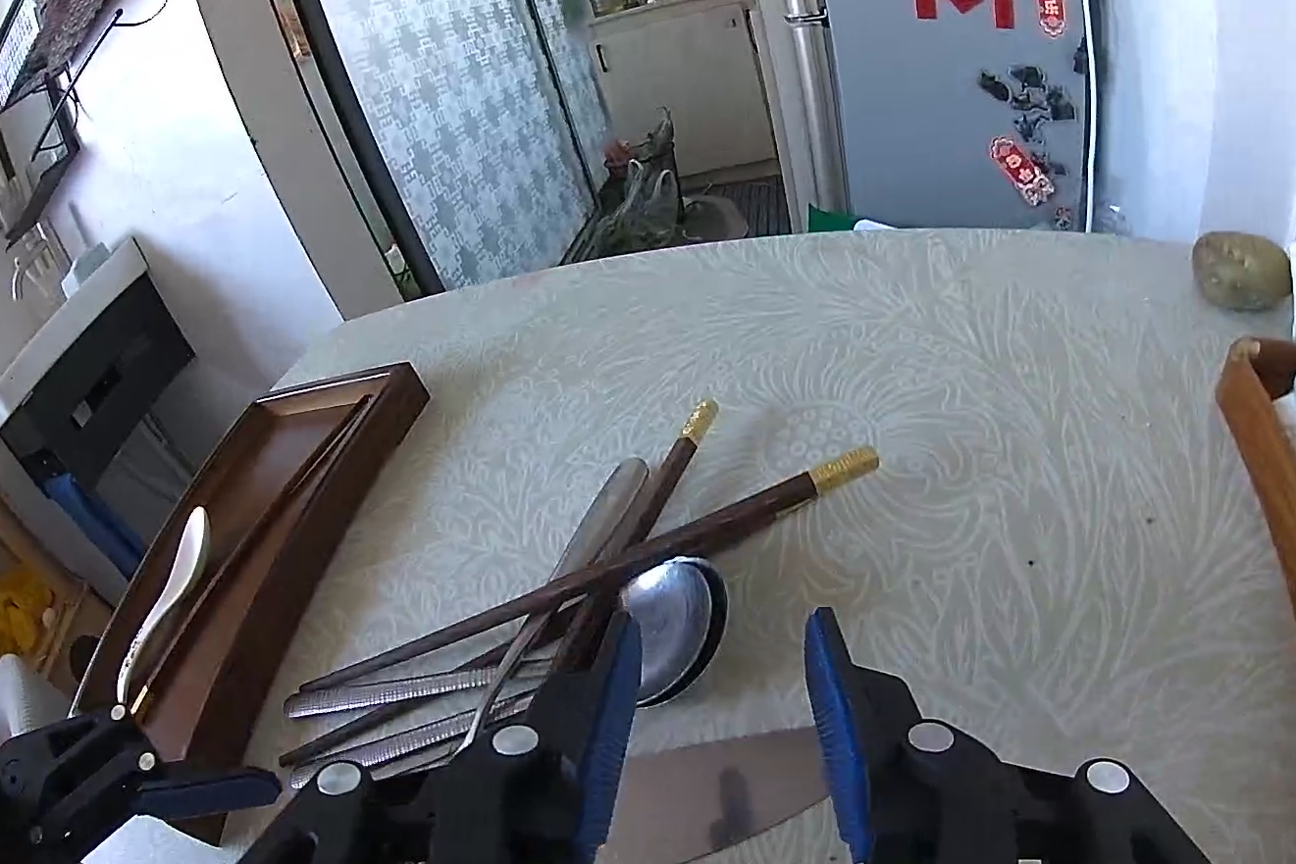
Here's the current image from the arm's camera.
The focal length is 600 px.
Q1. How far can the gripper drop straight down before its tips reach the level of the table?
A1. 5.4 centimeters

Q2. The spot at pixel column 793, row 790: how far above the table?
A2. 0.0 centimeters

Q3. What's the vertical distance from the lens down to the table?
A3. 16.9 centimeters

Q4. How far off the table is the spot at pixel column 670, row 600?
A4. 2.4 centimeters

